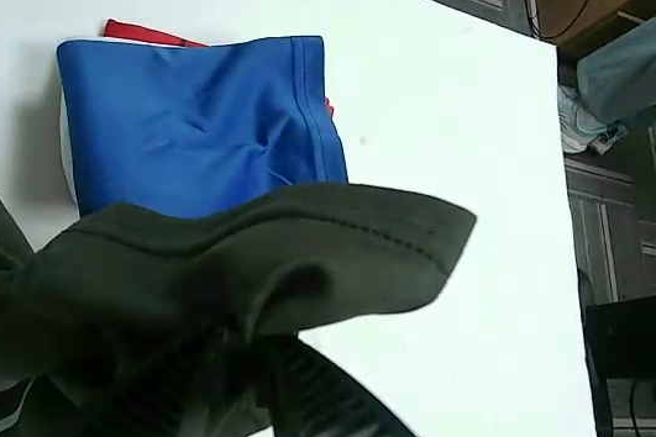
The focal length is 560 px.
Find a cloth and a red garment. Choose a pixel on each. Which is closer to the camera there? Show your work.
Cloth: at (229, 125), depth ≈ 32.5 cm
Red garment: at (116, 29), depth ≈ 36.7 cm
Comparison: 32.5 < 36.7
Closer to the camera: cloth
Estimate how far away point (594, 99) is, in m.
1.426
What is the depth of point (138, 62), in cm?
31.7
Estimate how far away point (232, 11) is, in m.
0.414
